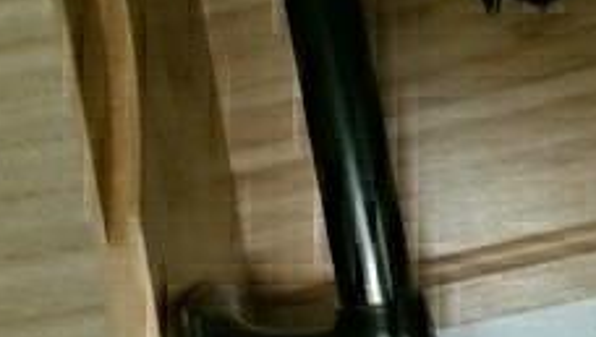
[request] I'd like the distance from the camera to pixel <505, 95>.
[reply] 27.5 cm
[request] Pixel <333, 223> vs pixel <430, 56>, which is nearer the lens?
[reply] Pixel <333, 223>
[request] what is distance of pixel <362, 71> to the camera
[reply] 22.7 cm
[request] Say the depth of pixel <351, 304>.
[reply] 22.3 cm
[request] Give me the range from the camera to pixel <186, 304>.
[reply] 22.1 cm
[request] Camera-to-pixel <338, 14> range?
[reply] 22.7 cm
[request] How much is the distance from pixel <186, 304> to pixel <338, 14>?
[reply] 9.0 cm
